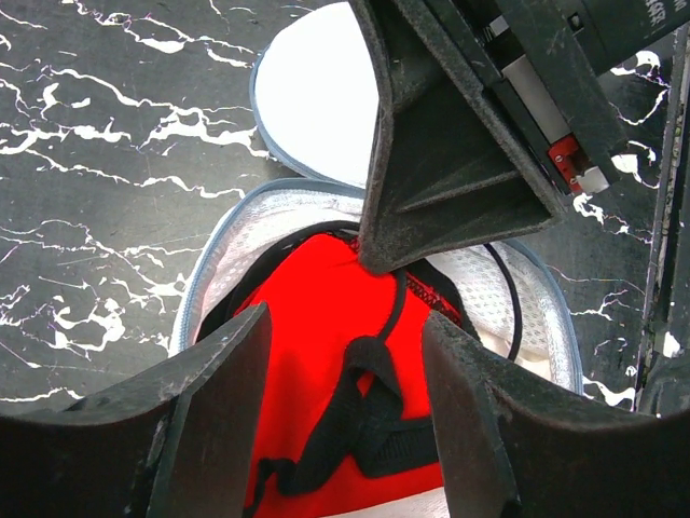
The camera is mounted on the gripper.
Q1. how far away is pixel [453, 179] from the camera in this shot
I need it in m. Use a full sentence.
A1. Measured from the camera, pixel [453, 179] is 0.151 m away.

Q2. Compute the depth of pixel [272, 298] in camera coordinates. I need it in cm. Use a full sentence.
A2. Along the camera's viewing axis, pixel [272, 298] is 20.0 cm out.

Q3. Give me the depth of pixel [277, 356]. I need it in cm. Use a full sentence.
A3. Along the camera's viewing axis, pixel [277, 356] is 19.8 cm out.

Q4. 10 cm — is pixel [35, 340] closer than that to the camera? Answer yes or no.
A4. no

